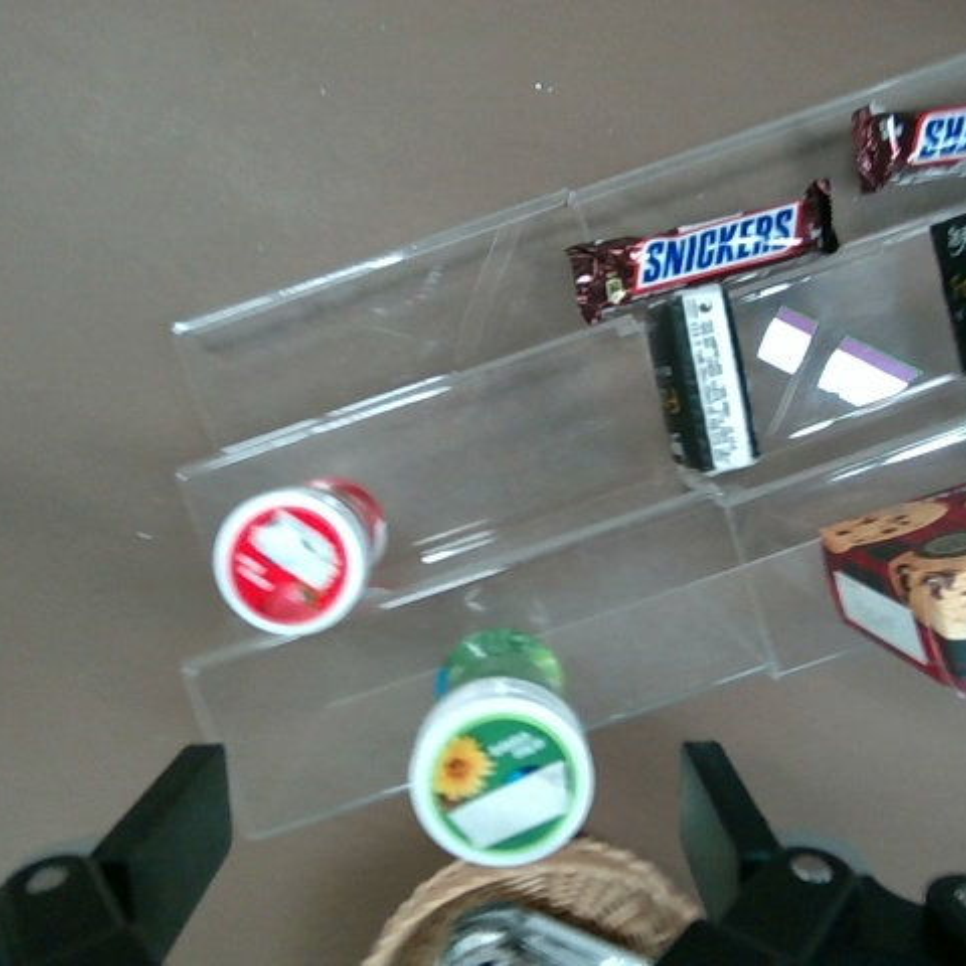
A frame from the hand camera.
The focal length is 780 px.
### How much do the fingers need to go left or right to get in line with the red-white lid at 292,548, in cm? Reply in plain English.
The left/right displacement of the red-white lid at 292,548 relative to the tool tip is 7.0 cm left.

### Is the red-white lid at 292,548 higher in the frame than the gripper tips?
Yes.

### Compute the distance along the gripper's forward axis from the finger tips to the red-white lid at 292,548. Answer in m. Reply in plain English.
Along the tool axis, the red-white lid at 292,548 sits beyond the tool tip by 0.134 m.

